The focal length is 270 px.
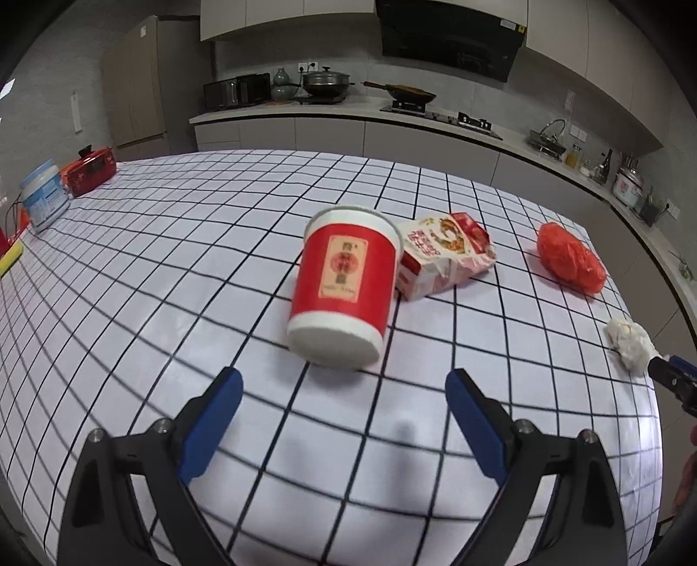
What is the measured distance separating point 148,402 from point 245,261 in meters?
0.14

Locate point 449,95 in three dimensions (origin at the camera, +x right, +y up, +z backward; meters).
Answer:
(0.759, 1.410, -1.348)

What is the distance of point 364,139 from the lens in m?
1.32

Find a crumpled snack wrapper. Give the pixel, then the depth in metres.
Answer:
[444,255], 0.198 metres

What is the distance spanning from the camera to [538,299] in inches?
8.05

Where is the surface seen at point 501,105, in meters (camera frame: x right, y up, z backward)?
(1.130, 1.346, -1.245)

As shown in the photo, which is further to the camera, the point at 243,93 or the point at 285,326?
the point at 243,93

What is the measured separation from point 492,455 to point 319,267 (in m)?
0.12

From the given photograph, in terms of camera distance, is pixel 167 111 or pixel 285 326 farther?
pixel 167 111

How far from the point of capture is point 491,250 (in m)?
0.21

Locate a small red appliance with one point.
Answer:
[89, 170]

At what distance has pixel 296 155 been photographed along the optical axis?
42.6 cm

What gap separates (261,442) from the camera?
0.12 metres

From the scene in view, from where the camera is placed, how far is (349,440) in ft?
0.42

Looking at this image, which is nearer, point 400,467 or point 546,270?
point 400,467

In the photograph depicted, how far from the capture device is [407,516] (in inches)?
3.86

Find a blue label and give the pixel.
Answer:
[44,198]

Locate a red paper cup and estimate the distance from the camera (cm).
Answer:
[342, 283], 12.9 cm

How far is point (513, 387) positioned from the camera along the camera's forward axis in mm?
147

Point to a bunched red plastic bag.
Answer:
(569,257)

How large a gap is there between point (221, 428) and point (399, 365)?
4.38 inches

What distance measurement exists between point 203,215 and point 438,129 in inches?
55.03
